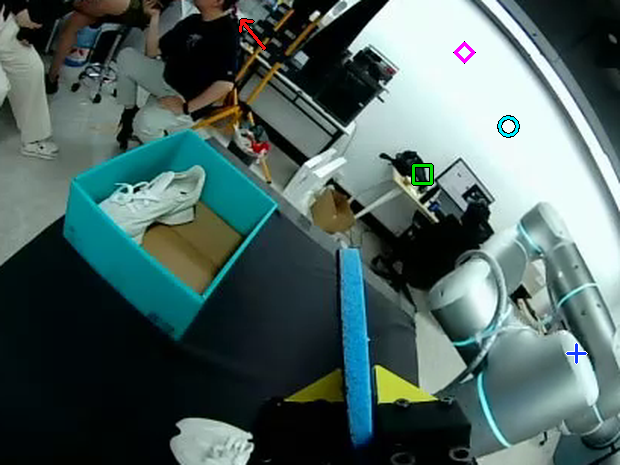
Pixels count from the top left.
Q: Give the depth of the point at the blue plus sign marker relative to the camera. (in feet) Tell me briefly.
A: Close to 0.7 feet.
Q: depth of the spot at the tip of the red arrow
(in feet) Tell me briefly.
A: Approximately 8.8 feet.
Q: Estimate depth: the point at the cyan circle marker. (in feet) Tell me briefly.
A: 8.4 feet, roughly.
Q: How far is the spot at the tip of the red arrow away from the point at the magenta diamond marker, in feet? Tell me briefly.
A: My estimate is 7.2 feet.
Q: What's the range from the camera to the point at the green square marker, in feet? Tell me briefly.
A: Approximately 9.4 feet.
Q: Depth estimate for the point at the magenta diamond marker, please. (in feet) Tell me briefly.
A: Estimated at 7.8 feet.
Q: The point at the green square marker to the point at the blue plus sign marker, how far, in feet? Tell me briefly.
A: Around 9.4 feet, point to point.
